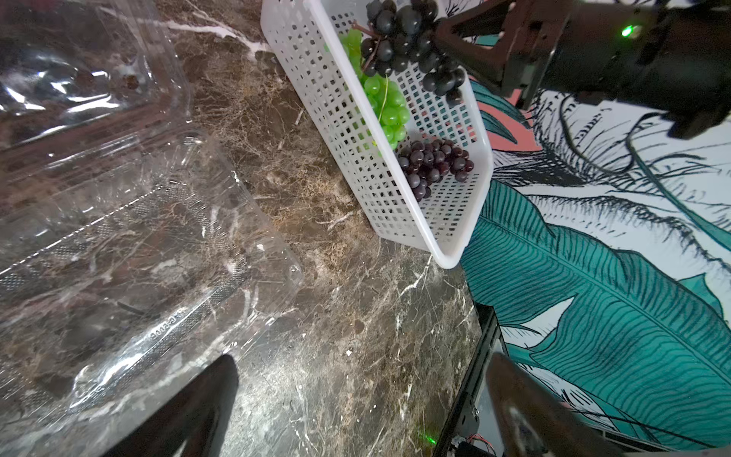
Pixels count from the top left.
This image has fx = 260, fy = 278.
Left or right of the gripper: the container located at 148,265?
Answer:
Left, no doubt.
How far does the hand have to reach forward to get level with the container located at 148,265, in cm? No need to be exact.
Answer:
That'd be 9 centimetres.
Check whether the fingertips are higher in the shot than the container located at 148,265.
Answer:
No.
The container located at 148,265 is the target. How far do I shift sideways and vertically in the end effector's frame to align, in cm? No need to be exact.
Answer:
Shift 15 centimetres to the left and 2 centimetres down.
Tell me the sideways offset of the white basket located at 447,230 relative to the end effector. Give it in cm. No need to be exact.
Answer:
Something like 11 centimetres to the right.
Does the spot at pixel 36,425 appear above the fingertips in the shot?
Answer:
No.
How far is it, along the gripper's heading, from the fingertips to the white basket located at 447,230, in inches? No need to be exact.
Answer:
9 inches or so.
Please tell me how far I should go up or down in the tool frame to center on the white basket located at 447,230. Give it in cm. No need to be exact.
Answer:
The gripper should go 7 centimetres down.
